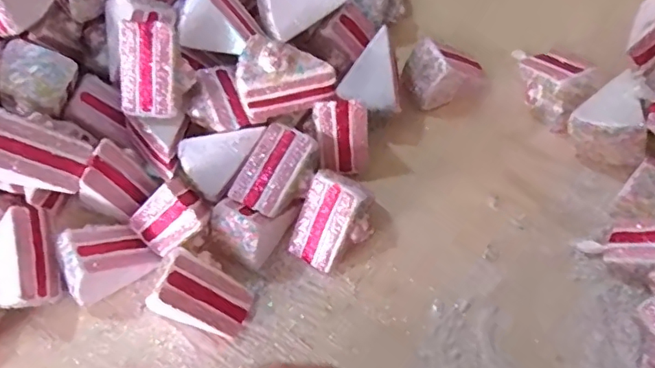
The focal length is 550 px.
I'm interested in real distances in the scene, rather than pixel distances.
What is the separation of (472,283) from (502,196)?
4.03 inches

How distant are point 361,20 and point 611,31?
323 mm

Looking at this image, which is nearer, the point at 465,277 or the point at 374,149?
the point at 465,277

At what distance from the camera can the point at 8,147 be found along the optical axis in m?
0.506

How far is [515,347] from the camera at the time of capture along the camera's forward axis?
0.505 m

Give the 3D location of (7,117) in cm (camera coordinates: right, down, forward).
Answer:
(-30.0, -6.2, 51.6)

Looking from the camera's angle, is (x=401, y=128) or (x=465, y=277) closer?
(x=465, y=277)

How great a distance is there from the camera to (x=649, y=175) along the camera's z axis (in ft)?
1.675

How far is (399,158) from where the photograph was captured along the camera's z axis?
606mm

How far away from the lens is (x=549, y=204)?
56.2cm

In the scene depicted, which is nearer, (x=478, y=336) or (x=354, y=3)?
(x=478, y=336)

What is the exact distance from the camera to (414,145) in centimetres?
61.6

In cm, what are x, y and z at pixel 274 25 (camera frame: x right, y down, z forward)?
(-5.6, -16.8, 58.7)

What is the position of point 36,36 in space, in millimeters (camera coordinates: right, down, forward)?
(-306, -155, 579)

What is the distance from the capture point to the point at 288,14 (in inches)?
22.95

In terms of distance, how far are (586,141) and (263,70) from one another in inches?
13.14

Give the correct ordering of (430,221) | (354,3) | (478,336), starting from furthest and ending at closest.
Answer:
1. (354,3)
2. (430,221)
3. (478,336)

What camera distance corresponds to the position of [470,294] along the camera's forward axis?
530 mm

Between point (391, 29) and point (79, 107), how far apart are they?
377 millimetres

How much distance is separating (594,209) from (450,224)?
14.6 centimetres

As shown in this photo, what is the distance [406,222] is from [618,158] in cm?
22.3

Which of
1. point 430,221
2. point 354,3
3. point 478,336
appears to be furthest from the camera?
point 354,3

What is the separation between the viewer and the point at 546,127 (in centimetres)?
61.3
